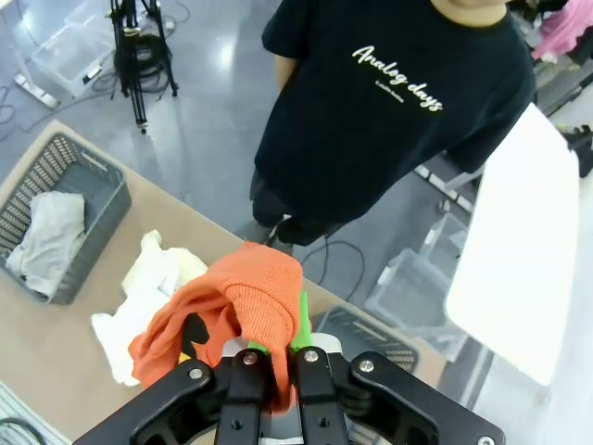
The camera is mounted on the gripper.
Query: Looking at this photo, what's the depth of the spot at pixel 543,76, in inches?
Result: The depth is 84.3 inches.
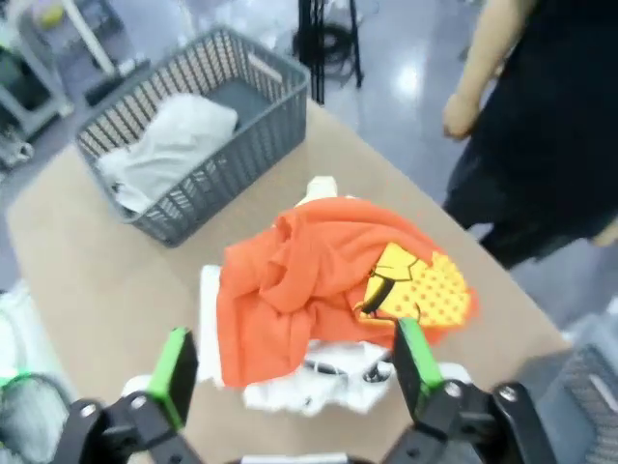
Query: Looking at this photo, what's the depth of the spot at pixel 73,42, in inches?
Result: The depth is 81.8 inches.
